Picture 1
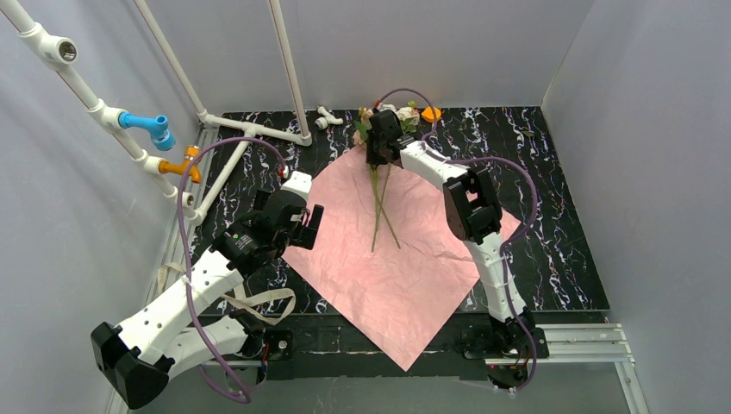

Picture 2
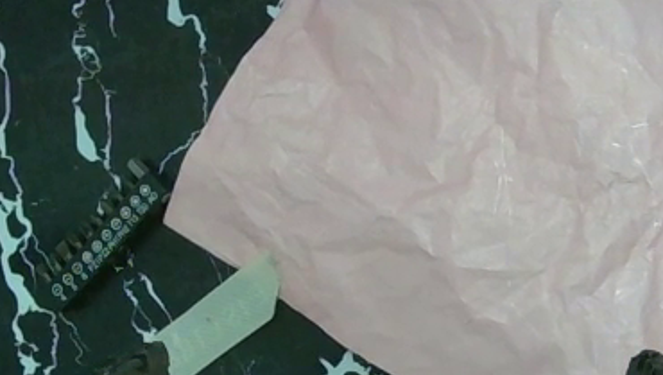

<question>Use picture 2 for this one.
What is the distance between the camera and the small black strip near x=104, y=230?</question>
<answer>Around 35.3 cm</answer>
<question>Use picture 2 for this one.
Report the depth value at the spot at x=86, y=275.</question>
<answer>Around 35.3 cm</answer>
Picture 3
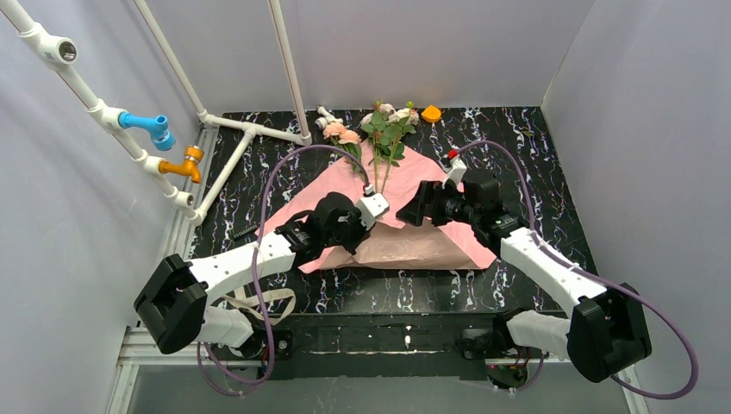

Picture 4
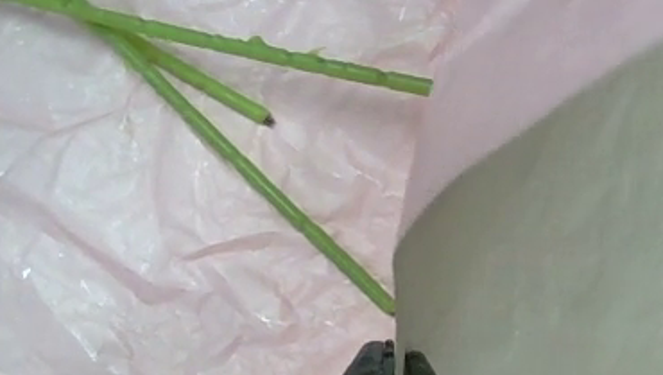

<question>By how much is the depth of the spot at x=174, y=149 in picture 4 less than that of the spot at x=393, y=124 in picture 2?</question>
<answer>6.4 cm</answer>
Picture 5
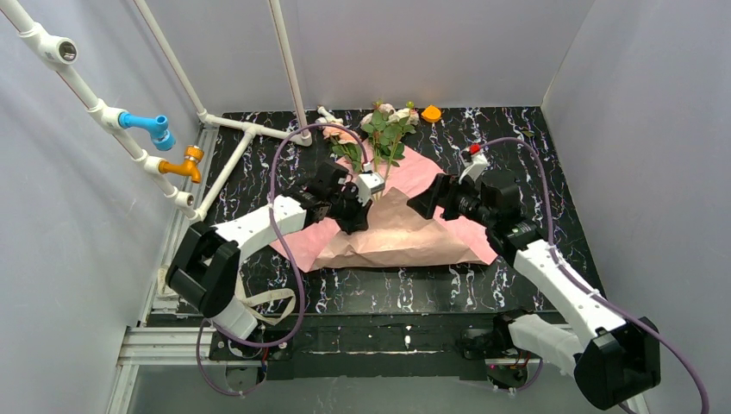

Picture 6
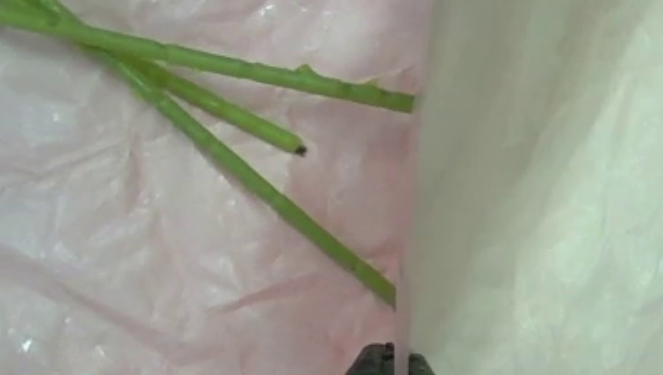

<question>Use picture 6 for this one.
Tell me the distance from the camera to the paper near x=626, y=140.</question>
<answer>Around 15.7 cm</answer>
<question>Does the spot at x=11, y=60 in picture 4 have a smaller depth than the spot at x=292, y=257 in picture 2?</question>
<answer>Yes</answer>
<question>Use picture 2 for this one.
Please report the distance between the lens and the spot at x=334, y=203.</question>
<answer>Around 32.3 cm</answer>
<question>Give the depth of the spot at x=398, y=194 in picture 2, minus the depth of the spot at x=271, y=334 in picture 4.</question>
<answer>7.4 cm</answer>
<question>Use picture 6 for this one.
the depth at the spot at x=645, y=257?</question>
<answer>Around 15.7 cm</answer>
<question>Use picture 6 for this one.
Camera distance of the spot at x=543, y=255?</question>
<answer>Around 15.2 cm</answer>
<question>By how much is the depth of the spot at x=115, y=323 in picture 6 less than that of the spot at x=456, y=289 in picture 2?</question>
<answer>8.9 cm</answer>
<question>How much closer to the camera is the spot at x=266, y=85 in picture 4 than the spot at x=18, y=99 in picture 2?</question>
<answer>12.6 cm</answer>
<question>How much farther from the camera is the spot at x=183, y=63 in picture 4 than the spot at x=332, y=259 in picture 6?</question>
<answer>3.4 cm</answer>
